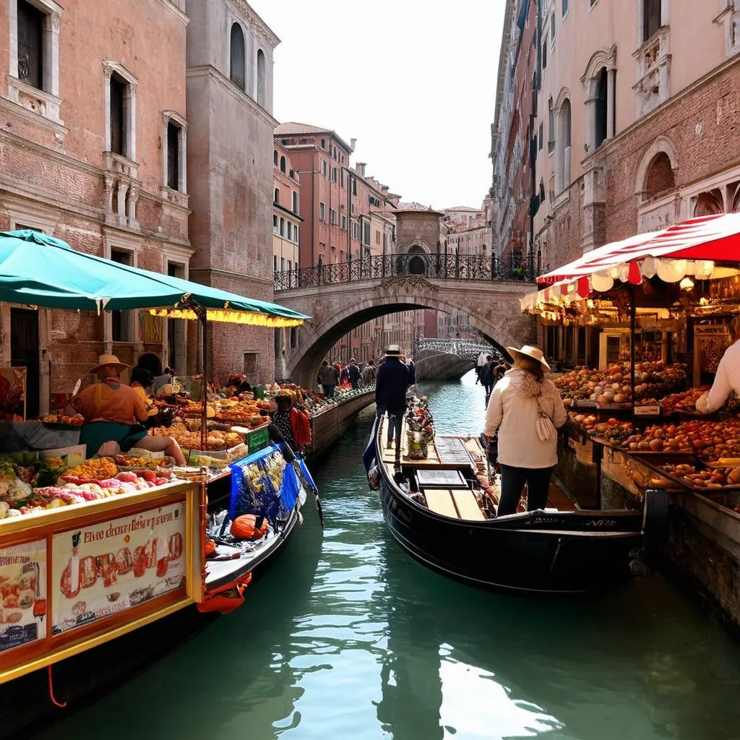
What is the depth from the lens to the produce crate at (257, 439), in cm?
800.0
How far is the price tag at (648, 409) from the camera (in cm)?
664.1
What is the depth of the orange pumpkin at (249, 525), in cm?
530.1
